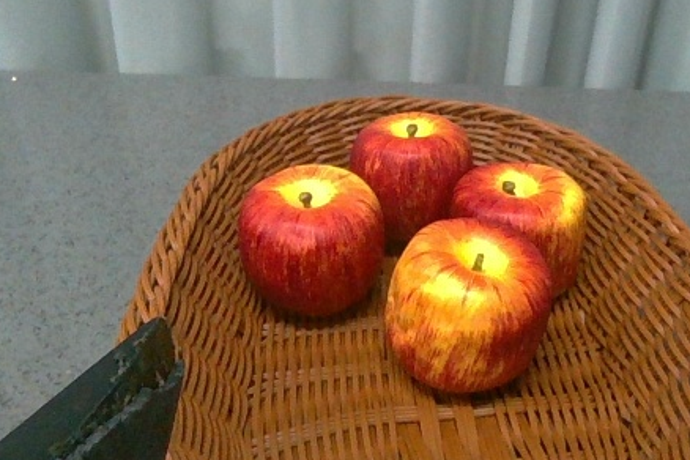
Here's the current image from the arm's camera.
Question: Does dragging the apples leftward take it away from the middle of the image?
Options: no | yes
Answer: no

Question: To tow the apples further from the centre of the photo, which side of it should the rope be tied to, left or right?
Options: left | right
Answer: right

